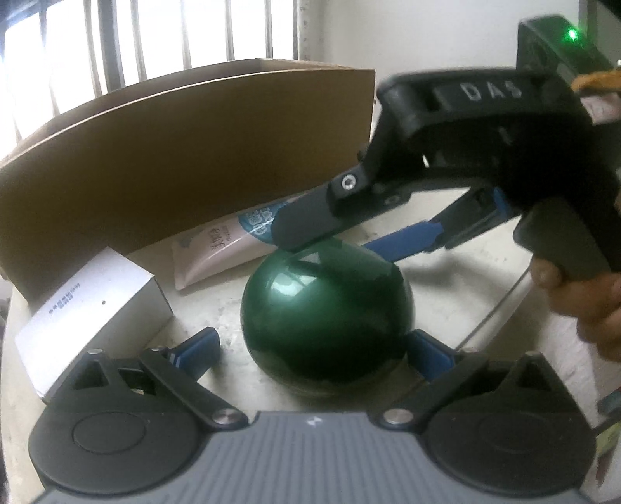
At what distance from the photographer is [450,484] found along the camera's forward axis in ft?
0.121

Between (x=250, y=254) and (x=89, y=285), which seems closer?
(x=89, y=285)

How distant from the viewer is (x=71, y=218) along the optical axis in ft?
0.638

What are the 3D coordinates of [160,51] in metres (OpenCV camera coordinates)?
(-0.460, -0.628, 0.575)

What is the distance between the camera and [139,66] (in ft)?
1.883

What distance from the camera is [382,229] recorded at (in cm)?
25.7

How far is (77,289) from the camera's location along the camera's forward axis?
0.150 m

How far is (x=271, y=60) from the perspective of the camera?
425 millimetres

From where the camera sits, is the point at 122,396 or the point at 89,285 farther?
the point at 89,285

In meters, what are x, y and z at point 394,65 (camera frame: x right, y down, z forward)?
(0.228, -0.578, 0.665)

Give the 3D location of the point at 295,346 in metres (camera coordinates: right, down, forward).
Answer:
(-0.009, 0.035, 0.118)

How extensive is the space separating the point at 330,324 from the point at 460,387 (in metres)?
0.060

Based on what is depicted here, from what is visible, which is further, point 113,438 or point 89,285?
point 89,285

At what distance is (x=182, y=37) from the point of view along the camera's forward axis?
57.9 cm

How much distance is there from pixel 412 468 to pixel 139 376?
0.094m

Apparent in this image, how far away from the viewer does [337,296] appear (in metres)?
0.120

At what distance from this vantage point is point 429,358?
0.382ft

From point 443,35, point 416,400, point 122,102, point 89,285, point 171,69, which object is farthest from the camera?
point 171,69

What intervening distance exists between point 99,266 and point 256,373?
0.456 ft

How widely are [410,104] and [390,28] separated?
0.856 metres

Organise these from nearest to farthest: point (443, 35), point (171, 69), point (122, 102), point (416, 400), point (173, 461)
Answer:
point (173, 461)
point (416, 400)
point (122, 102)
point (443, 35)
point (171, 69)

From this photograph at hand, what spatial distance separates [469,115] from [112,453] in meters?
0.117

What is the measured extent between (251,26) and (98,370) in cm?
101.1
